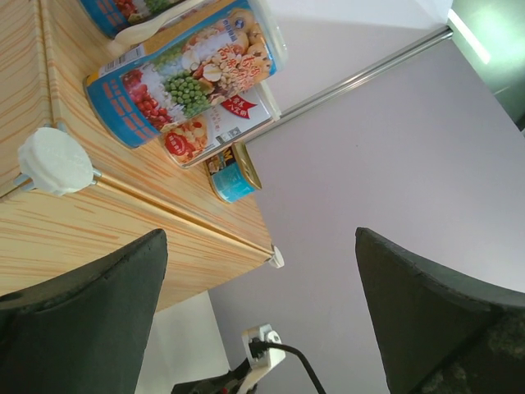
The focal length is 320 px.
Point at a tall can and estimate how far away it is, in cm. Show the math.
Location: (223, 49)
Opposite edges: (99, 117), (274, 21)
Size in the image = √((274 − 99)² + (117 − 21)²) = 200 px
True size ≈ 14.2 cm
Depth = focal length × true size / size in the image = 320 × 14.2 / 200 = 22.7 cm
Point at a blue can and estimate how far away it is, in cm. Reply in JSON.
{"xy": [234, 180], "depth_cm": 40.4}
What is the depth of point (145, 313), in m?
0.121
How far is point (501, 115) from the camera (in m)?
0.848
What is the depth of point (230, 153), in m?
0.419
